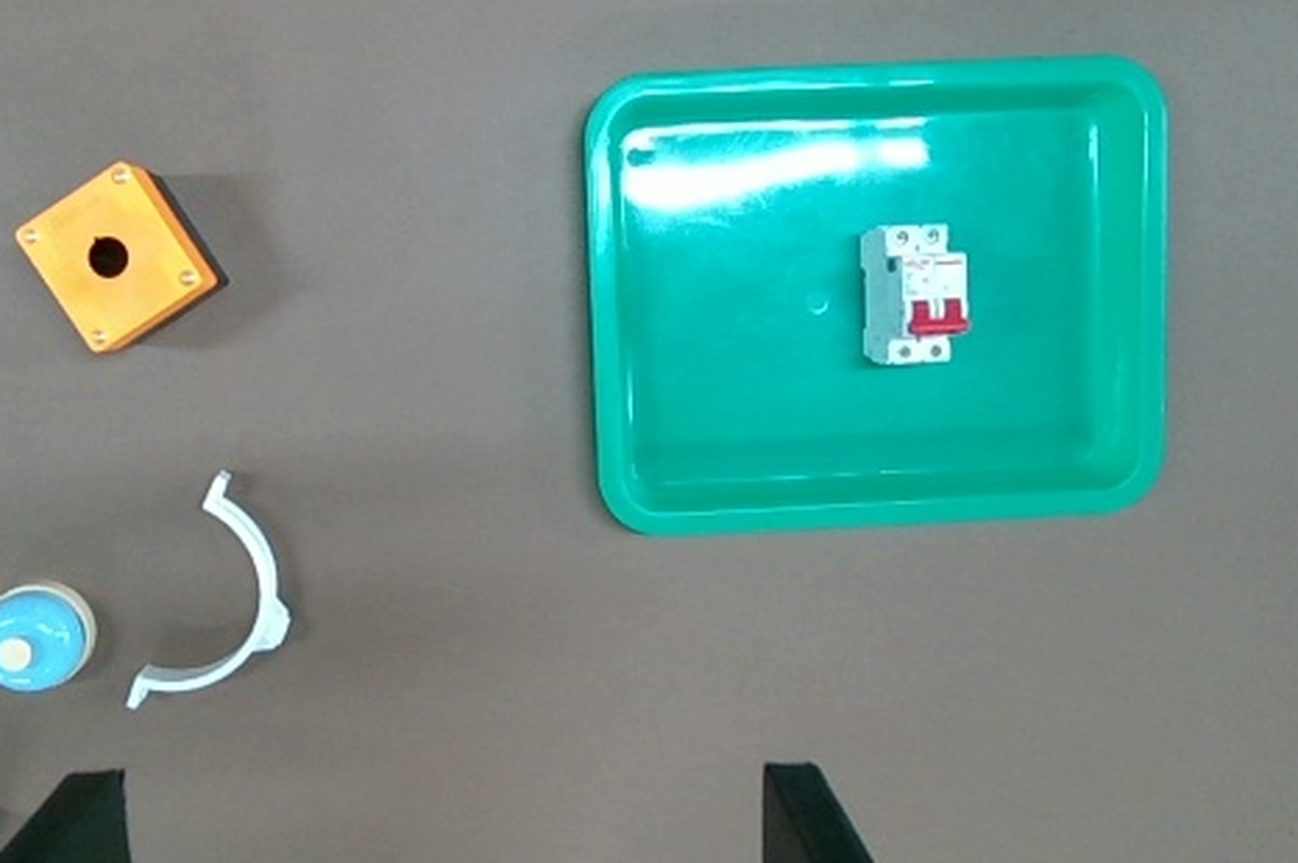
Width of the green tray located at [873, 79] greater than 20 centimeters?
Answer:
yes
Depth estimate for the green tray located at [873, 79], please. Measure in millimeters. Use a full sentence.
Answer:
Measured from the camera, the green tray located at [873, 79] is 609 millimeters away.
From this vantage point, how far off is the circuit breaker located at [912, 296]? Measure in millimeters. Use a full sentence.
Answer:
Measured from the camera, the circuit breaker located at [912, 296] is 576 millimeters away.
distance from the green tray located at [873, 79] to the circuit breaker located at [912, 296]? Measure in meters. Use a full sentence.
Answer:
The distance of the green tray located at [873, 79] from the circuit breaker located at [912, 296] is about 0.131 meters.
